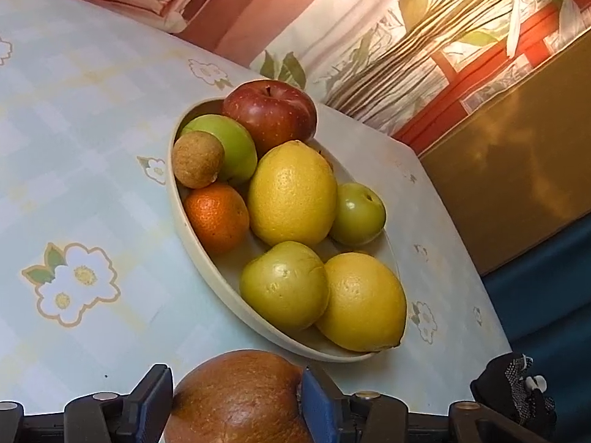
### Would the small brown fruit located at <197, 153> mostly fit inside a crop of the image's right half?
no

### Making a collage where they overlap and the real depth order is kept, which of the russet-brown round fruit located at <238, 437> or the red apple goes behind?
the red apple

### With only the camera's flash lighting them and equally reflective surfaces, which should I tell someone will look brighter, the red apple or the russet-brown round fruit located at <238, 437>?
the russet-brown round fruit

### If someone looks at this photo as it is, which side, right or left, should they search for the small brown fruit located at <197, 153>?
left

### Counting pixel rows from the top of the image, which of the russet-brown round fruit located at <238, 437> or the red apple has the lower row index?
the red apple

